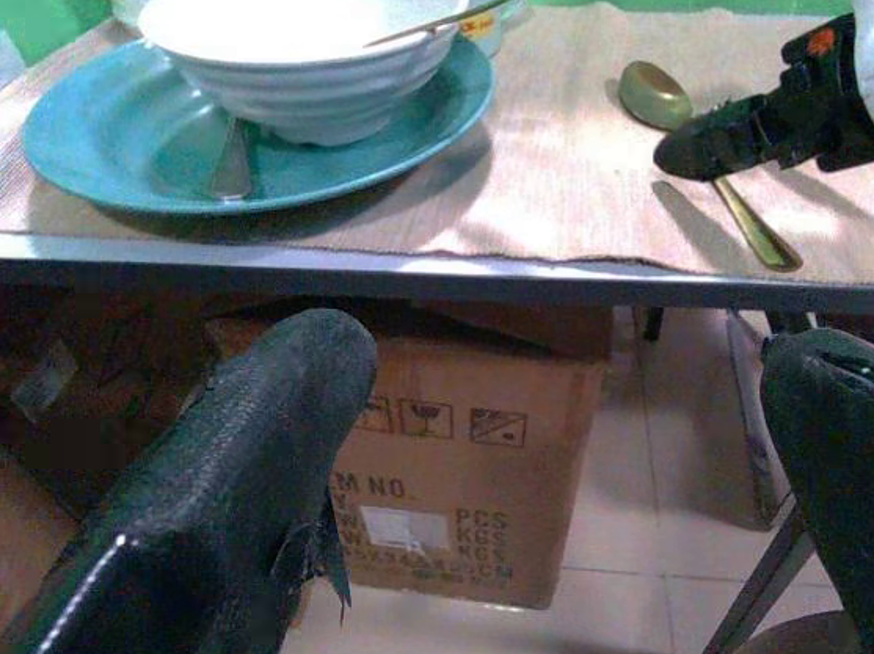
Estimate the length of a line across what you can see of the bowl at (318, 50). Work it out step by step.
True span ≈ 12.1 cm
Opposite edges: (163, 50), (447, 50)
Span in pixels = 447 − 163 = 284 px
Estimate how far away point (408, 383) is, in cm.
54.7
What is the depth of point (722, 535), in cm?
87.1
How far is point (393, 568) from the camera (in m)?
0.824
